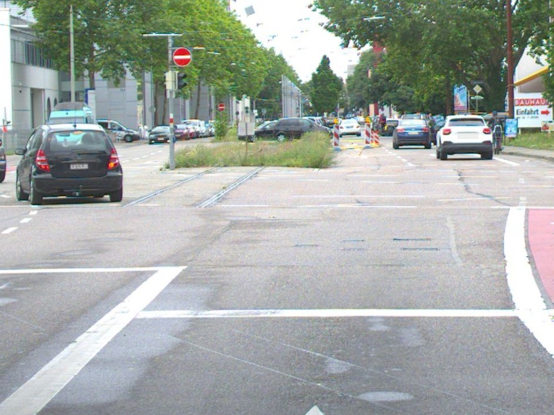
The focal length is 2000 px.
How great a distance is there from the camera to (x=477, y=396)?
11.2 m

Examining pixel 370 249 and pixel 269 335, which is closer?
pixel 269 335

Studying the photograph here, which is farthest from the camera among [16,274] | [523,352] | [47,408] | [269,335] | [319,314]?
[16,274]

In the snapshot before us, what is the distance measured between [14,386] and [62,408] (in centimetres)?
88

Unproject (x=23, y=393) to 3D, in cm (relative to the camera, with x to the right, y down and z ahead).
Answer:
(-144, 105, 1150)

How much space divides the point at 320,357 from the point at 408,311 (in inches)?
119

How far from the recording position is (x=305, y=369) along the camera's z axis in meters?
12.5

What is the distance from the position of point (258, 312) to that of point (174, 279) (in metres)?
3.44

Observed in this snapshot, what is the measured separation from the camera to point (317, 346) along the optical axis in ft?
44.8

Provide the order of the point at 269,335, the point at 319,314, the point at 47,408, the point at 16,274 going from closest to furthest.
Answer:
the point at 47,408
the point at 269,335
the point at 319,314
the point at 16,274

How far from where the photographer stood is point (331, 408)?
1090 centimetres

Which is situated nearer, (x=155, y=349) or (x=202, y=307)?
(x=155, y=349)

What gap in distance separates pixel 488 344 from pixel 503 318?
1726mm

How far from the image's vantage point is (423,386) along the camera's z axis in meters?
11.6

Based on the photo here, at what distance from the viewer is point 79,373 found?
40.8 feet

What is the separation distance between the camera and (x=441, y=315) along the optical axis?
15.7 m

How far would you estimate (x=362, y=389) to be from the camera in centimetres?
1162

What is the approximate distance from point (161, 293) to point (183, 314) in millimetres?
1817

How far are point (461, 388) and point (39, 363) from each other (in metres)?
3.09

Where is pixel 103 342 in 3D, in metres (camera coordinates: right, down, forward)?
(-1.21, 0.94, 14.14)

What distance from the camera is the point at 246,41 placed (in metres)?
64.2

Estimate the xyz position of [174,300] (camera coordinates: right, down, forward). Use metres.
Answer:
(-0.87, 0.78, 17.18)

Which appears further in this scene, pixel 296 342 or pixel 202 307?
pixel 202 307
